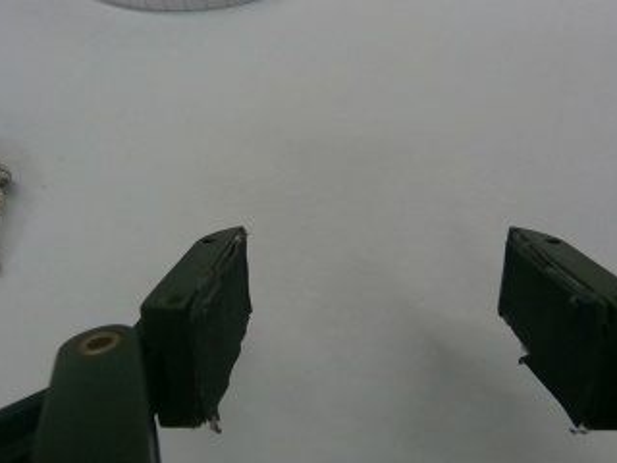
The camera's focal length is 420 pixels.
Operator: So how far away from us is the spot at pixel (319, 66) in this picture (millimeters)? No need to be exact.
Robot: Approximately 189 mm.
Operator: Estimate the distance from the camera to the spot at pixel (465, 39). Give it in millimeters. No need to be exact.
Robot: About 194 mm from the camera.
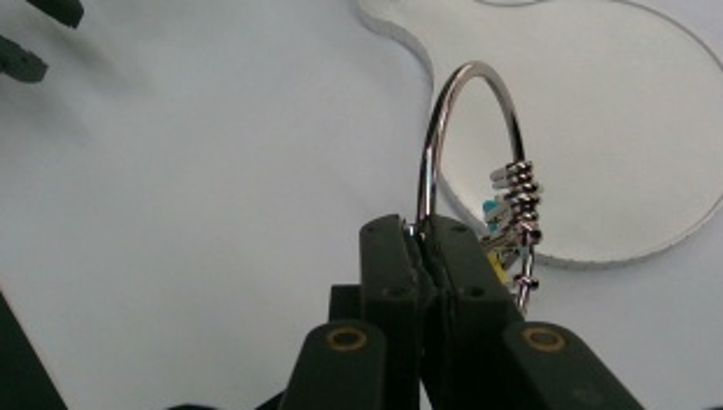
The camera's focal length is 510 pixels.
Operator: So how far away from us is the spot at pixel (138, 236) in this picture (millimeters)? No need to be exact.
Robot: Approximately 322 mm.
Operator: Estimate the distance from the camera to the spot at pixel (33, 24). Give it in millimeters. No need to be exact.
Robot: About 397 mm from the camera.
